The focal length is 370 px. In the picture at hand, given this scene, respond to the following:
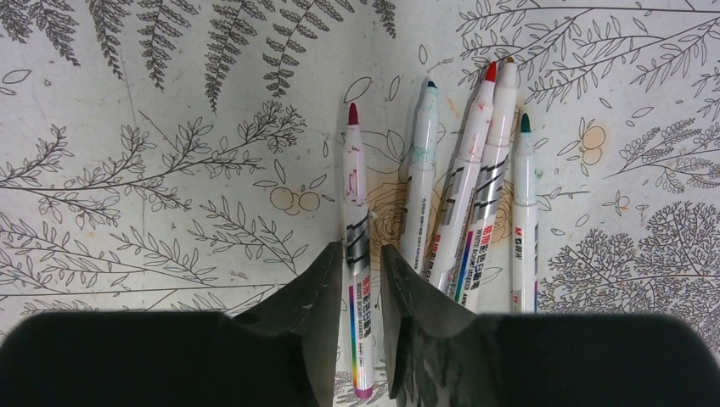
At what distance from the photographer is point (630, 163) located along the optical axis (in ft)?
0.52

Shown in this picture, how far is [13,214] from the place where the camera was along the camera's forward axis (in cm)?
13.1

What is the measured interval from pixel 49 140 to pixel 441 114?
137mm

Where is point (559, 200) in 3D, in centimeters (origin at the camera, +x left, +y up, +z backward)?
(-8.5, 0.3, -15.9)

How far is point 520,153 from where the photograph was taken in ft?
0.47

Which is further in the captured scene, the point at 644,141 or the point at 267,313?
the point at 644,141

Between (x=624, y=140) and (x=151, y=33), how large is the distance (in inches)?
7.22

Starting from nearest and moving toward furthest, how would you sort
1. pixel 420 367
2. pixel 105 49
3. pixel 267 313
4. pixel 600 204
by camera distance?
pixel 420 367 → pixel 267 313 → pixel 105 49 → pixel 600 204

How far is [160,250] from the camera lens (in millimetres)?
143

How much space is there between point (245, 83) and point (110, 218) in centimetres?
7.2

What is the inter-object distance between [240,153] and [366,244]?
0.195 feet

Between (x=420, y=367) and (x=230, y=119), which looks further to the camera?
(x=230, y=119)

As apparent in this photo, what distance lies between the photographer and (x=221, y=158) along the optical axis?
0.13 m

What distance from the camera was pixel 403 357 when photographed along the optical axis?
76 mm

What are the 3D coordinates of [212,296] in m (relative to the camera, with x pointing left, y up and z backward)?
(0.063, -0.037, -0.154)

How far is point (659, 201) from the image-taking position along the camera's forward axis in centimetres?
16.7

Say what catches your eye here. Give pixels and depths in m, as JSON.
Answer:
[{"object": "uncapped red-tipped pen", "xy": [354, 195], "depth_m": 0.141}]

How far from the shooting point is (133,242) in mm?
140
